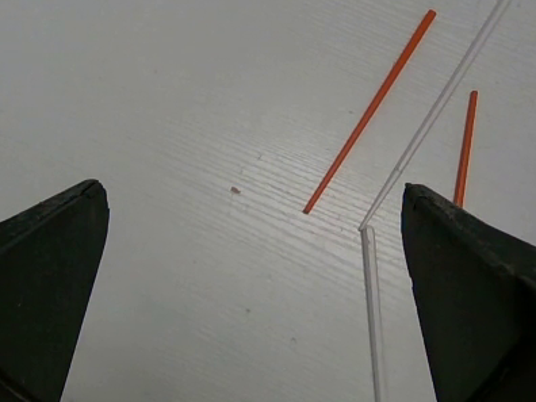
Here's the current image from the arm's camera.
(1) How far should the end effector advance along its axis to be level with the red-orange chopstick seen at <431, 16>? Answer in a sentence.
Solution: Projected onto the approach axis, the distance from the fingertips to the red-orange chopstick seen at <431, 16> comes to 252mm.
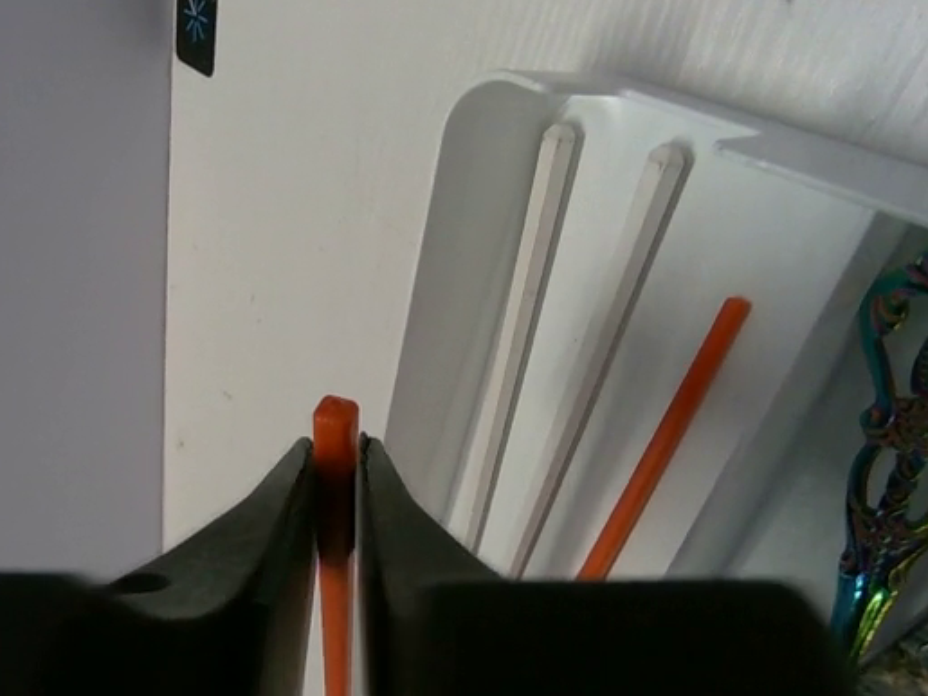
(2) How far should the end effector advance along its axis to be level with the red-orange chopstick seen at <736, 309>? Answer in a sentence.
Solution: Projected onto the approach axis, the distance from the fingertips to the red-orange chopstick seen at <736, 309> comes to 19mm.
